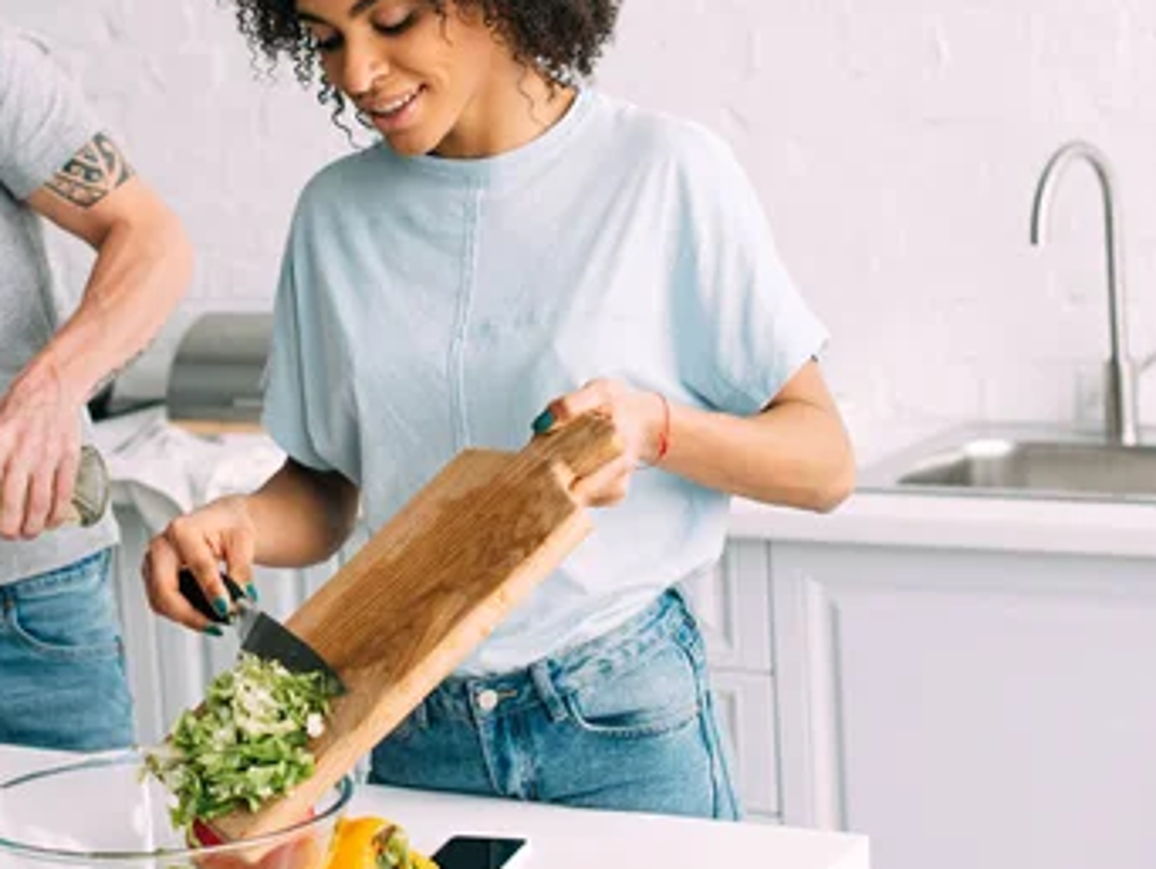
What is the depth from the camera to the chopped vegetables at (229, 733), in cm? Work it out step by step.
Edge pixels: (313, 672), (176, 827)
Real span across the line of sight ≈ 14.4 cm
Span in the image = √((313 - 176)² + (827 - 672)²) = 207 px
Focal length ≈ 2490 px
Depth = focal length × real span / span in the image = 2490 × 14.4 / 207 = 173.2 cm
